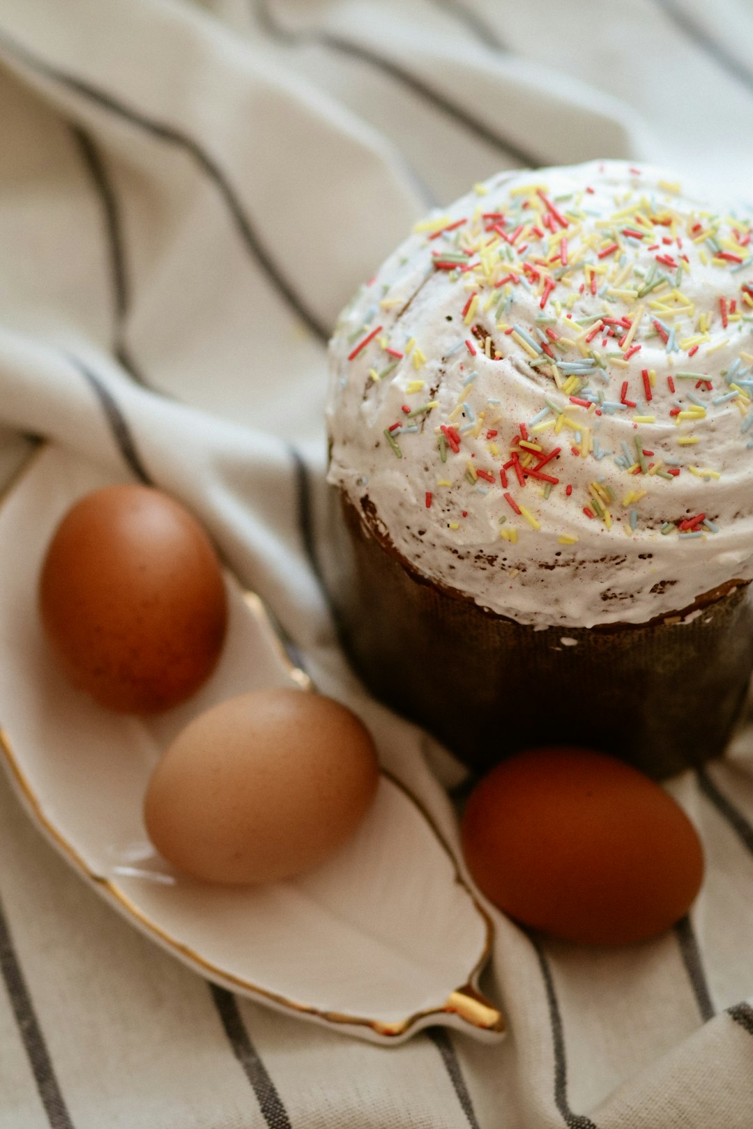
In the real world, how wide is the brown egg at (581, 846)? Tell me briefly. Best guess: 4.2 cm.
